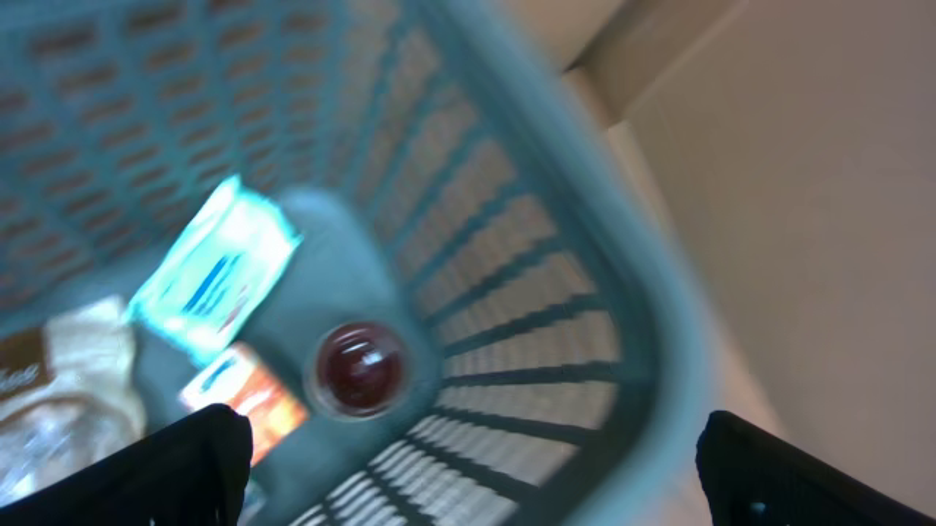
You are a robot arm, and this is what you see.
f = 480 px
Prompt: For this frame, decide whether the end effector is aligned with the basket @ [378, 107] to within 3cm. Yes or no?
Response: No.

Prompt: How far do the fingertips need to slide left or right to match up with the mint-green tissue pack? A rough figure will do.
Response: Left: 18cm.

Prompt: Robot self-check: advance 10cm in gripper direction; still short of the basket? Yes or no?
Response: Yes.

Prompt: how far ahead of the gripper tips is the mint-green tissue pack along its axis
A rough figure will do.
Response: 24cm.

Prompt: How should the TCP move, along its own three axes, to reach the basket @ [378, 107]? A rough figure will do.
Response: Left: 6cm, up: 3cm, forward: 25cm.

